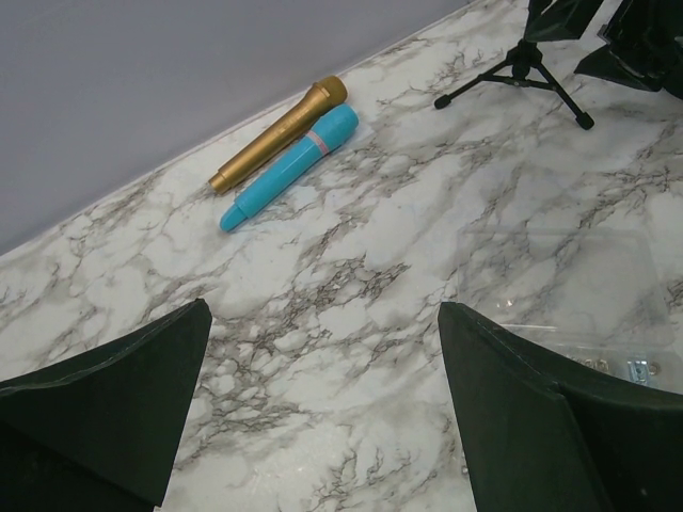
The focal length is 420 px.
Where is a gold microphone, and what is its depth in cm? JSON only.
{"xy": [328, 93], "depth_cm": 57.3}
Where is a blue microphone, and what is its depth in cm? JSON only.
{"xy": [335, 127], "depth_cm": 55.5}
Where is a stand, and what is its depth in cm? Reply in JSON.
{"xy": [525, 58], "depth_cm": 51.9}
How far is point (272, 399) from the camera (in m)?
0.469
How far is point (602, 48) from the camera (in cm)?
41.9
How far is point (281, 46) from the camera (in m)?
0.573
